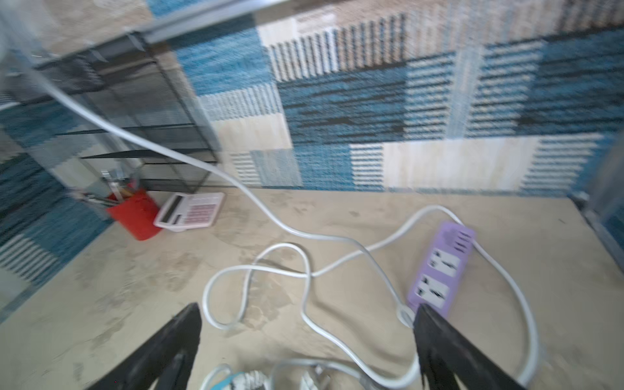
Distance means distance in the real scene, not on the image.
<question>How much distance lies between point (285, 45) and point (190, 146), point to point?</question>
<answer>0.394 m</answer>
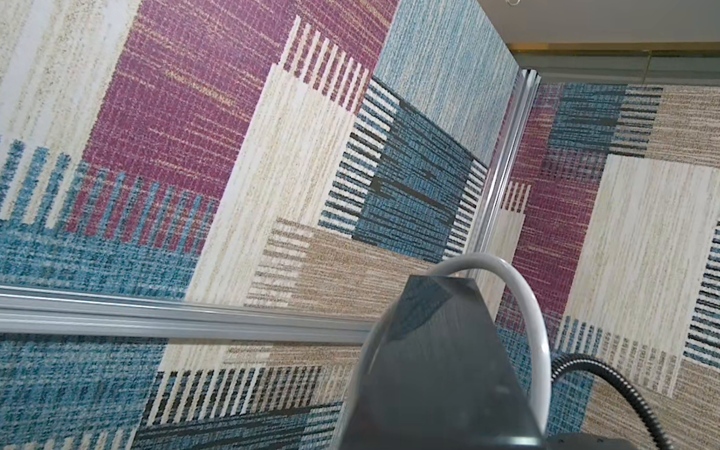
<question>How much distance lies between point (121, 246) and point (705, 226), point to point?</question>
<answer>0.808 m</answer>
